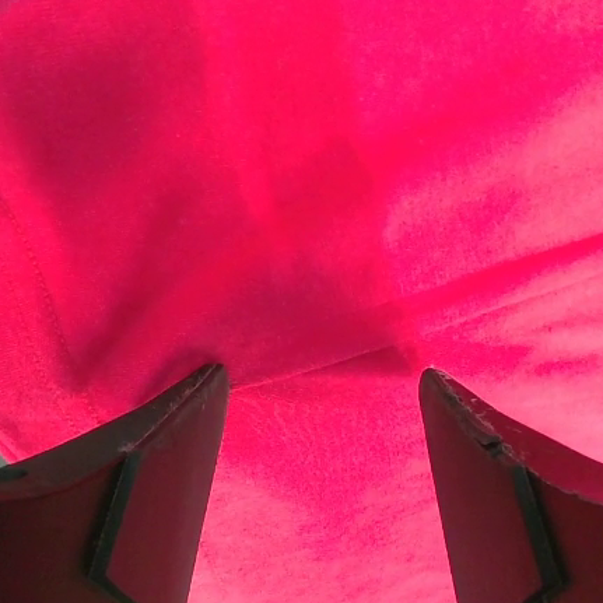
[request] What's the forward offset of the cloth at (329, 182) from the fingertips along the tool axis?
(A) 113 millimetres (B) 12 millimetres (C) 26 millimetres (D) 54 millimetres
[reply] C
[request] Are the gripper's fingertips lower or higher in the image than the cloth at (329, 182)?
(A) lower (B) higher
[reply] A
